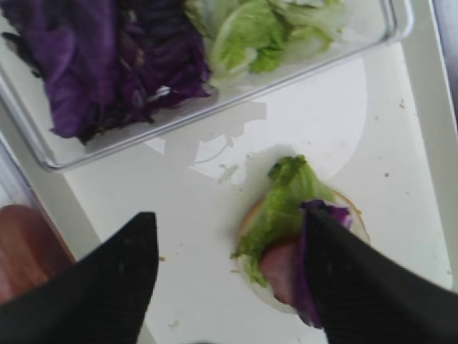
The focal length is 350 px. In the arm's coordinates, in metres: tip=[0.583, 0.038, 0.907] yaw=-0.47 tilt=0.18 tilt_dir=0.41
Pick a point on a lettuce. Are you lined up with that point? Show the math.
Lettuce: pixel (296, 185)
Spot straight below the gripper: (209, 158)
Gap right in the picture ≈ 0.052 m
Gap up in the picture ≈ -0.013 m
Picture right, in the arm's axes = (cos(yaw), sin(yaw)) = (cos(-0.47), sin(-0.47)) = (0.892, -0.453)
Picture up, in the arm's axes = (-sin(yaw), cos(yaw)) = (0.453, 0.892)
Move = gap right · picture right + gap up · picture up = 0.052 · (0.892, -0.453) + (-0.013) · (0.453, 0.892) = (0.040, -0.035) m
Target = tip + move = (0.583, 0.038) + (0.040, -0.035) = (0.623, 0.003) m
Length of the move = √(0.040² + (-0.035)²) = 0.053 m
Lined up (within 0.02 m)? 0.053 ≥ 0.02, so no
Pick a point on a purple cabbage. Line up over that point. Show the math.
Purple cabbage: pixel (304, 302)
Spot straight below the gripper: (209, 158)
Gap right in the picture ≈ 0.056 m
Gap up in the picture ≈ -0.088 m
Picture right, in the arm's axes = (cos(yaw), sin(yaw)) = (cos(-0.47), sin(-0.47)) = (0.892, -0.453)
Picture up, in the arm's axes = (-sin(yaw), cos(yaw)) = (0.453, 0.892)
Move = gap right · picture right + gap up · picture up = 0.056 · (0.892, -0.453) + (-0.088) · (0.453, 0.892) = (0.010, -0.104) m
Target = tip + move = (0.583, 0.038) + (0.010, -0.104) = (0.593, -0.066) m
Length of the move = √(0.010² + (-0.104)²) = 0.104 m
Lined up to begin with (within 0.02 m)? 0.104 ≥ 0.02, so no
